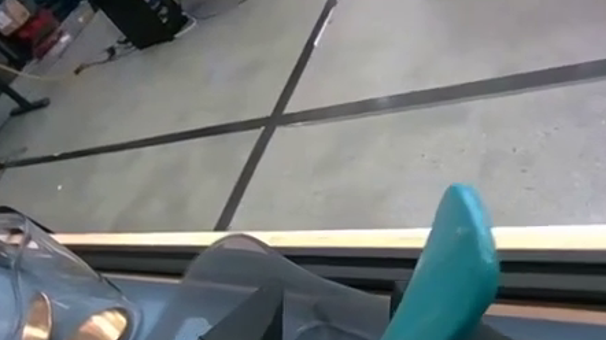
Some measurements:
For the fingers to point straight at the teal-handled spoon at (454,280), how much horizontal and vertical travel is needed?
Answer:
1.2cm right, 2.4cm up
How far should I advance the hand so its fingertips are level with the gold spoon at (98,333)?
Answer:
around 18.2cm
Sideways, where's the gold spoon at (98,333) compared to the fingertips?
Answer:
16.2cm left
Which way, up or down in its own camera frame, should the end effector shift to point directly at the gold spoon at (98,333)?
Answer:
down
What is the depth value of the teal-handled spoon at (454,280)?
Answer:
around 6.8cm
